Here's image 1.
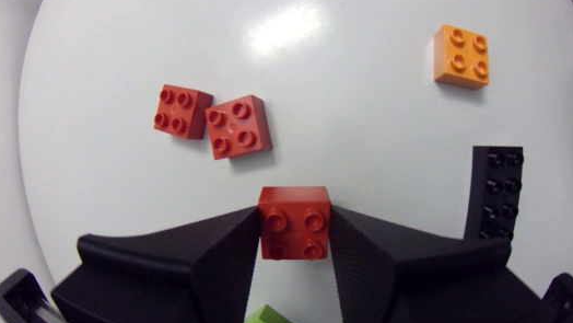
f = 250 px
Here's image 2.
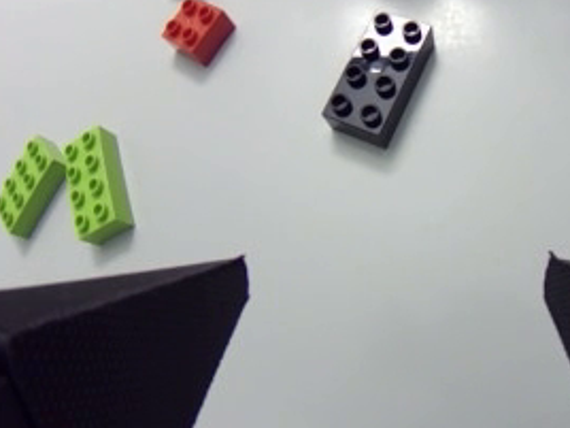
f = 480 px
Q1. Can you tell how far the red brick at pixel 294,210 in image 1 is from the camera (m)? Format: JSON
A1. {"answer_m": 0.103}

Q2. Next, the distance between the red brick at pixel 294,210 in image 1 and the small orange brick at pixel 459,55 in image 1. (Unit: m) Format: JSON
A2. {"answer_m": 0.120}

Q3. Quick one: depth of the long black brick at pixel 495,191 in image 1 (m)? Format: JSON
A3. {"answer_m": 0.104}

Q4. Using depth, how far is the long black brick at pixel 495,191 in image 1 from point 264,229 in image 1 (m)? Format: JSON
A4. {"answer_m": 0.129}

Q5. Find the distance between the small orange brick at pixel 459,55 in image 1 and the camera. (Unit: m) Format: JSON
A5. {"answer_m": 0.103}

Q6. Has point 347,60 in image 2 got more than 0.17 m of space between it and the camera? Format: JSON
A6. {"answer": true}

